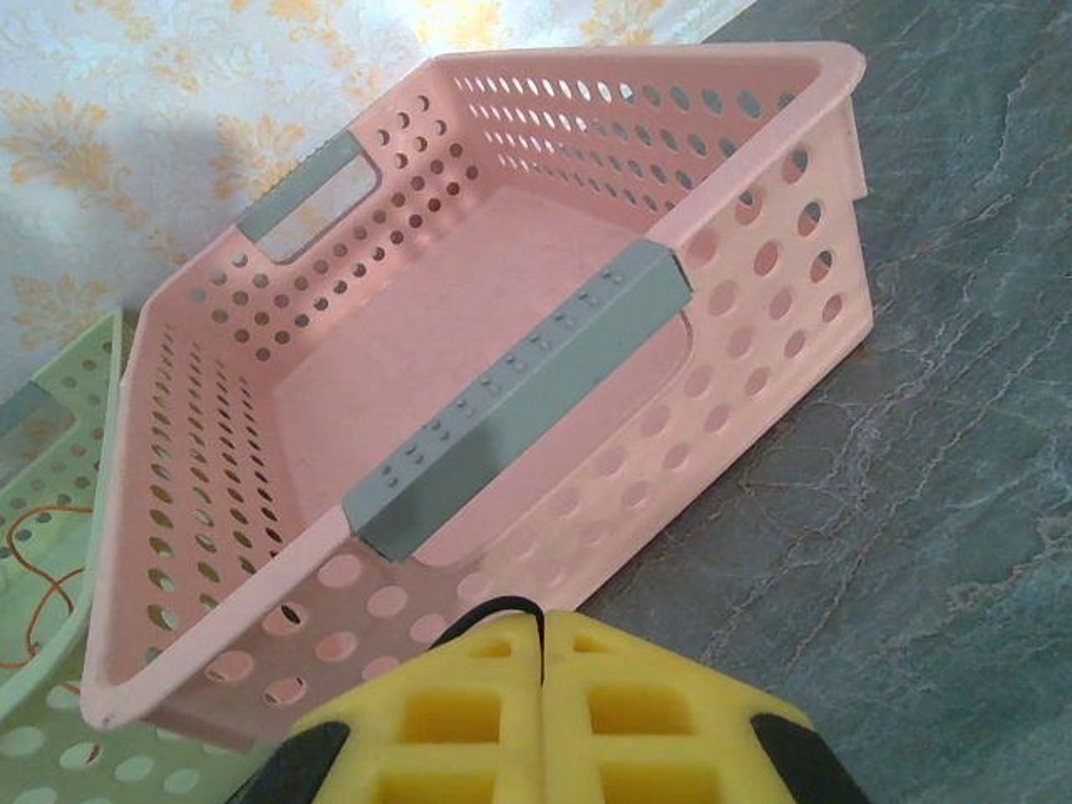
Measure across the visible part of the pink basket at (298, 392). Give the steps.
True span ≈ 20.4 cm
Edge pixels: (82, 697), (828, 44)
Apparent span = √((828 - 82)² + (697 - 44)²) = 991 px
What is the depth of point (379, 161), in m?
0.364
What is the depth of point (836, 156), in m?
0.147
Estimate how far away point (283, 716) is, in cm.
14.4
